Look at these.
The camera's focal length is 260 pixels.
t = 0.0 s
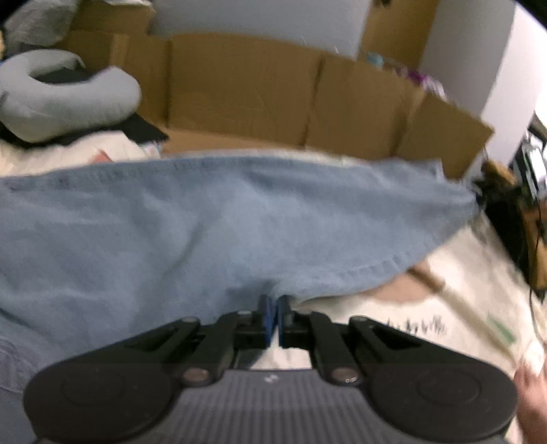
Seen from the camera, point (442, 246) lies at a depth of 32.2 centimetres.
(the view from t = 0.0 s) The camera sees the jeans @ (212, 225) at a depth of 24.5 centimetres.
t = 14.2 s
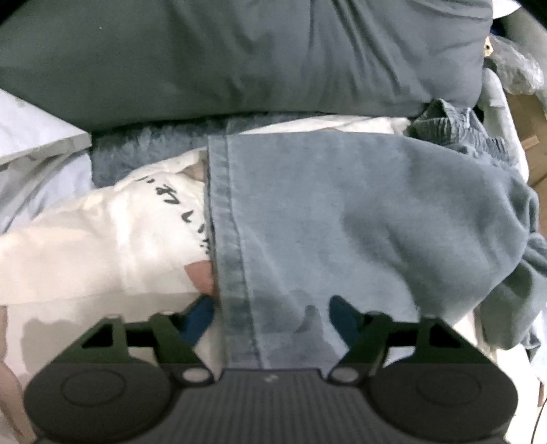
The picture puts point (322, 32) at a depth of 16.9 centimetres.
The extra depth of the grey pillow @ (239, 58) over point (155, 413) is 10.8 centimetres.
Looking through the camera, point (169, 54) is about 12.2 centimetres away.
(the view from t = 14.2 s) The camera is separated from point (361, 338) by 7.6 centimetres.
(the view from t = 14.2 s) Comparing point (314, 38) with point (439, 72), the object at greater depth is point (439, 72).
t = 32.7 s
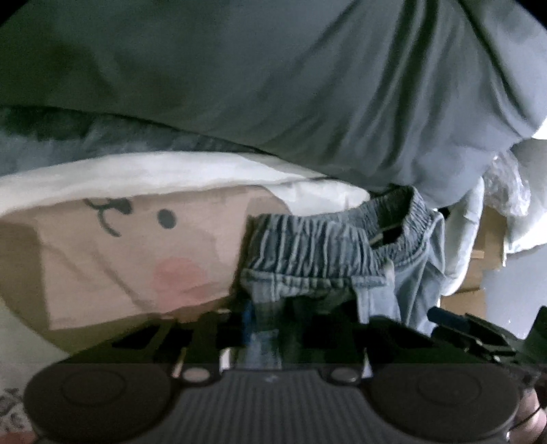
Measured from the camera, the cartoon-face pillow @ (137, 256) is 10.0 centimetres away.
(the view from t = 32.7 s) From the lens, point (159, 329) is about 8.1 centimetres away.
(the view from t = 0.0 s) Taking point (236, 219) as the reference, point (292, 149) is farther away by 26.7 centimetres.
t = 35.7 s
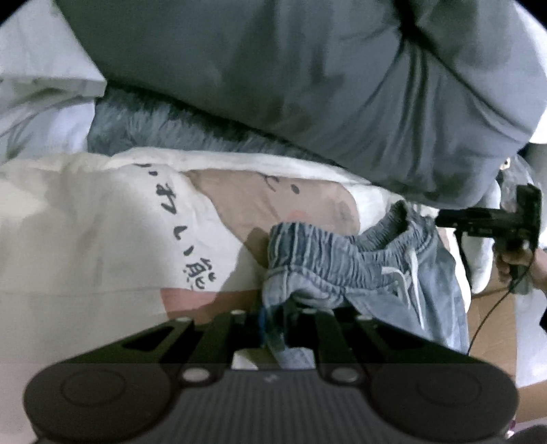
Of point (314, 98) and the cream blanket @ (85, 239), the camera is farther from point (314, 98).
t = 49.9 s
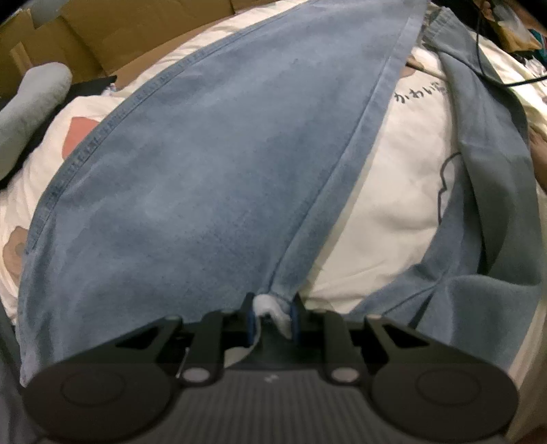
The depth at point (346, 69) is 20.8 centimetres.
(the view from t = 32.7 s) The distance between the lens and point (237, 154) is 16.7 centimetres.
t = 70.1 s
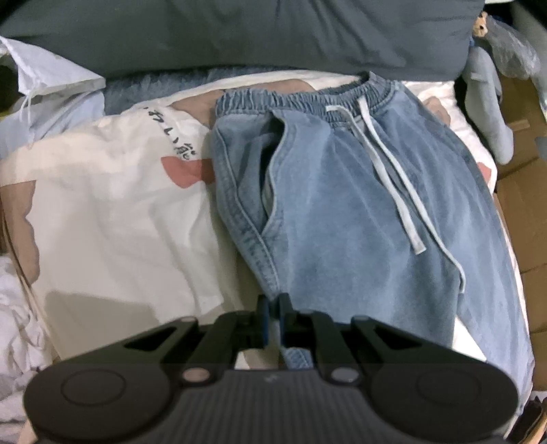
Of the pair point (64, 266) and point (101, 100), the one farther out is point (101, 100).
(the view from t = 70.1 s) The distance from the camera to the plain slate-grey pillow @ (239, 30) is 23.2 centimetres.
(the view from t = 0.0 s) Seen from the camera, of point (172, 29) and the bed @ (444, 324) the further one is point (172, 29).
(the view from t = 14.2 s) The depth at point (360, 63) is 21.3 centimetres.
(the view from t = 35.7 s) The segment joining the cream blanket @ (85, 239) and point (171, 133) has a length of 11.0 centimetres.
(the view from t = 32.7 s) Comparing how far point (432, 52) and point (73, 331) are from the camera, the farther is point (432, 52).
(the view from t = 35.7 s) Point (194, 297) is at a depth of 13.4 centimetres.
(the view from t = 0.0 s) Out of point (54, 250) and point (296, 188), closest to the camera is point (54, 250).
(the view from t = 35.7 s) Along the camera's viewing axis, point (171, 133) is 17.2 centimetres out.
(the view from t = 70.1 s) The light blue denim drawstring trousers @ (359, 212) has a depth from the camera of 25.9 centimetres.
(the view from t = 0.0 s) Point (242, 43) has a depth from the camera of 36.4 centimetres.
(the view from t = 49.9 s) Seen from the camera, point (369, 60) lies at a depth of 21.2 centimetres.
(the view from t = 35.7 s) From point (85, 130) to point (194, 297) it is 12.7 centimetres.
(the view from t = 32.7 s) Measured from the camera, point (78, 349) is 6.9 centimetres away.
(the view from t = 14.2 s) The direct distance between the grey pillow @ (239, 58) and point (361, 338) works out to 18.4 centimetres.
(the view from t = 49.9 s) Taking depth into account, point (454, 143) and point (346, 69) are 12.7 centimetres apart.
